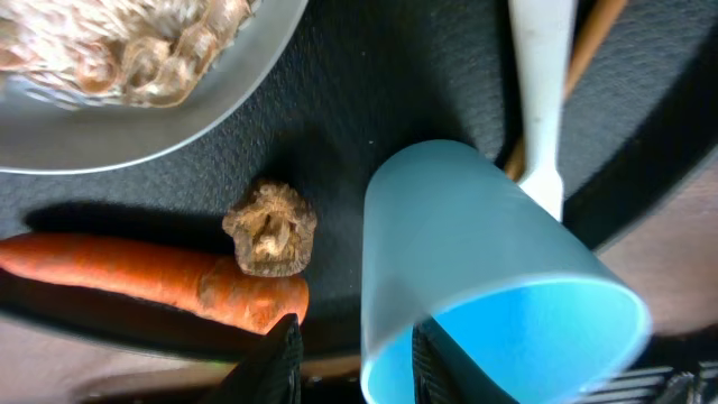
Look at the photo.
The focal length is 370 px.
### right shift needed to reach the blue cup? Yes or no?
yes

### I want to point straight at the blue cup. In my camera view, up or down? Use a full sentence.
To point right at the blue cup, the image-frame shift for the gripper is up.

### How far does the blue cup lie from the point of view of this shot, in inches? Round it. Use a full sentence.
The camera depth at the blue cup is 3 inches.

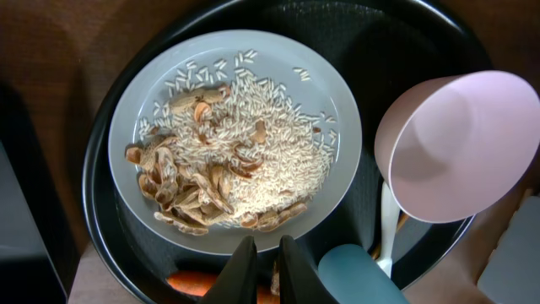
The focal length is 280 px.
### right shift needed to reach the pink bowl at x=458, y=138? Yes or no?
yes

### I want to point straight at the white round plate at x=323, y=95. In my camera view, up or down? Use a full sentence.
To point right at the white round plate, the image-frame shift for the gripper is up.

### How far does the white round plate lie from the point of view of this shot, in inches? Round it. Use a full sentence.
The camera depth at the white round plate is 8 inches.

